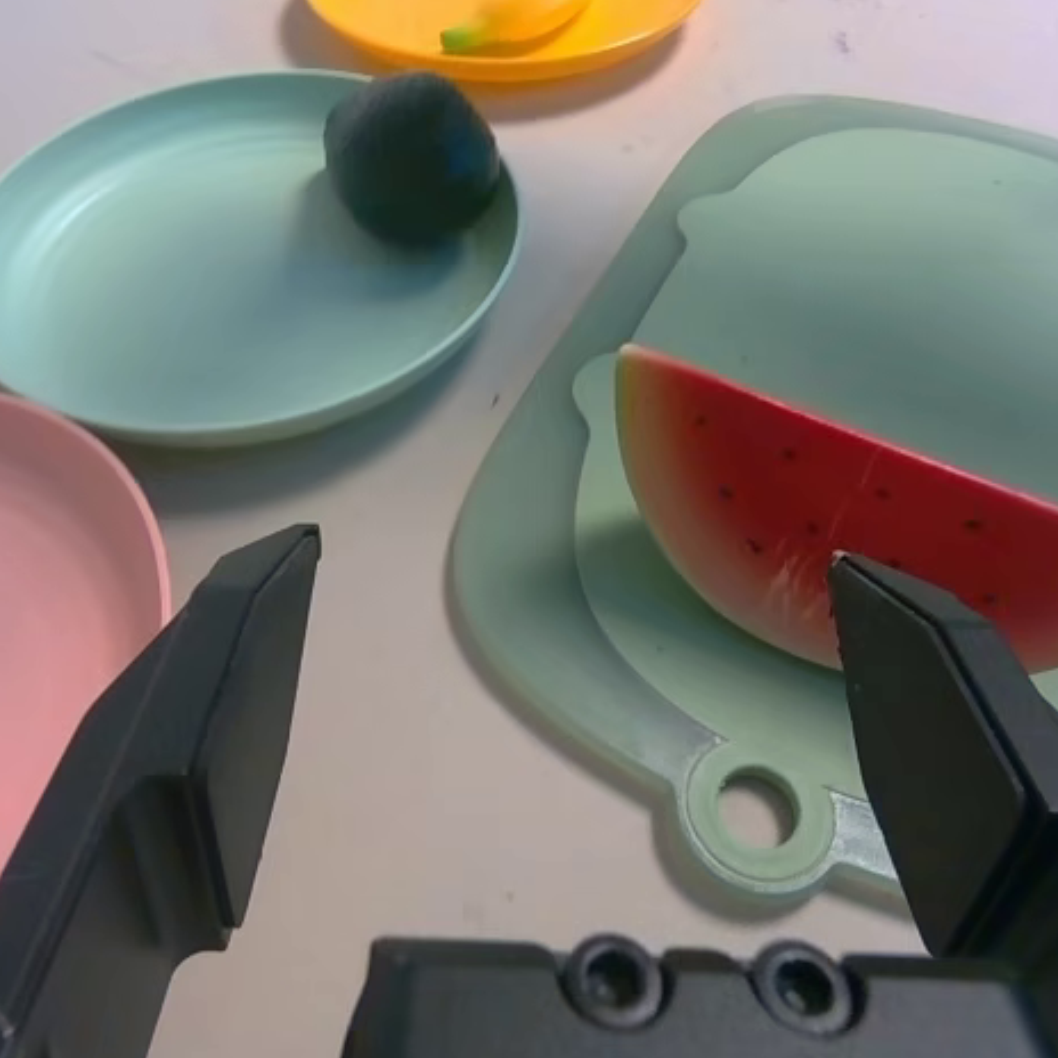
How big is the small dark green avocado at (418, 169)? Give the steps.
Real span ≈ 5.9 cm
Edges: (363, 90), (460, 228)
Apparent span = √((460 − 363)² + (228 − 90)²) = 169 px
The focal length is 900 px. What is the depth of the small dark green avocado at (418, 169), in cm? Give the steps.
Distance from the camera = focal length × real span / apparent span = 900 × 5.9 / 169 = 31.4 cm
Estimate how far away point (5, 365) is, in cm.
29.3
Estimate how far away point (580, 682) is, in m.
0.234
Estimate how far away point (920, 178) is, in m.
0.371
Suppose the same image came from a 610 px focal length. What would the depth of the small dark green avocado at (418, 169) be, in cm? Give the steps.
Distance from the camera = focal length × real span / apparent span = 610 × 5.9 / 169 = 21.3 cm
